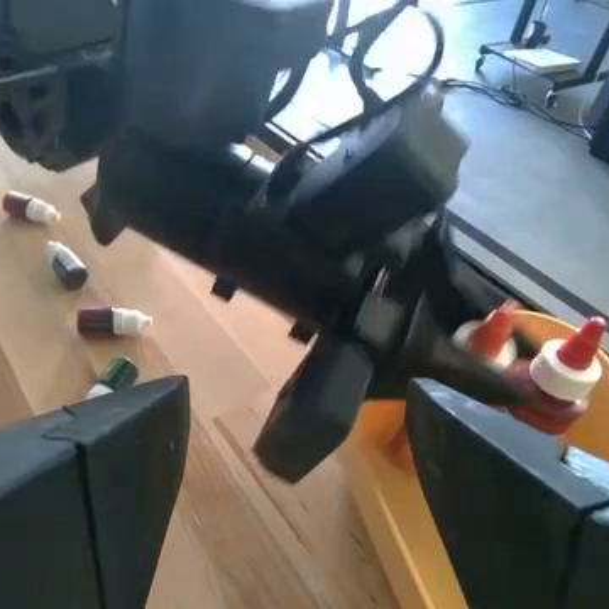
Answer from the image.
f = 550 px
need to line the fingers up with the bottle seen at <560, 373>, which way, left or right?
Right, judging by the image.
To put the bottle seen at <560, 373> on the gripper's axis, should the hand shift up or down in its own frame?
Shift down.
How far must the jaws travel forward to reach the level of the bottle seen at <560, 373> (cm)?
I'd say 13.1 centimeters.
